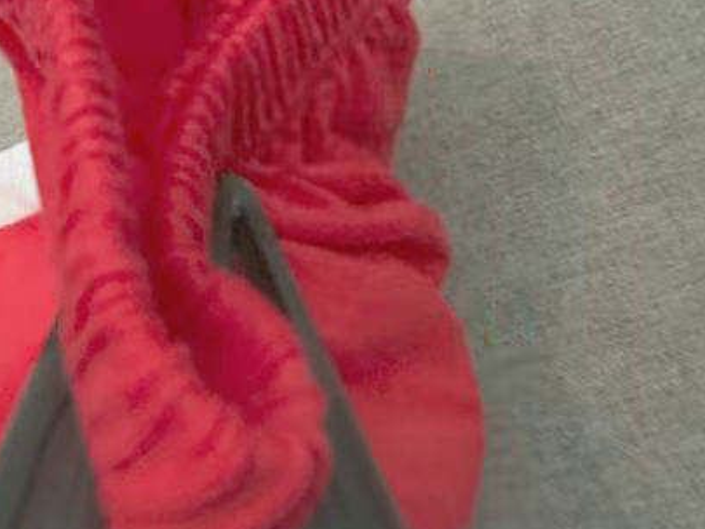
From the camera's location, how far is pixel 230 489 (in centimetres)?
6.3

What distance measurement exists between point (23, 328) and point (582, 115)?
0.13 meters

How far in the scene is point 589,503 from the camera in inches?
6.07

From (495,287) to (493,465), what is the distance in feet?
0.10

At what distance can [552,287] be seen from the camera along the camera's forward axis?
0.552 ft

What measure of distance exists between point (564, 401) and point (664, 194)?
0.134 feet

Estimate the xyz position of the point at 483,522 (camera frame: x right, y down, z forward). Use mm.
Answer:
(20, 42, 159)

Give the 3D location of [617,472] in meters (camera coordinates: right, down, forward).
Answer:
(0.040, 0.032, 0.155)

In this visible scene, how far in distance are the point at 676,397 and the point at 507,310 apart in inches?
1.16

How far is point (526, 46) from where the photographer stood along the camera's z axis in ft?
0.62

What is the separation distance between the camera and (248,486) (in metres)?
0.06

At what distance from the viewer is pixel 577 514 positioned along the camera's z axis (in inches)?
6.08

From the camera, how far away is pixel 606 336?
0.532 feet

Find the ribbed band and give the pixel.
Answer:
(152, 35)

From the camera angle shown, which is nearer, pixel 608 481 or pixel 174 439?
pixel 174 439

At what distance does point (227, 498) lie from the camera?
0.06 metres
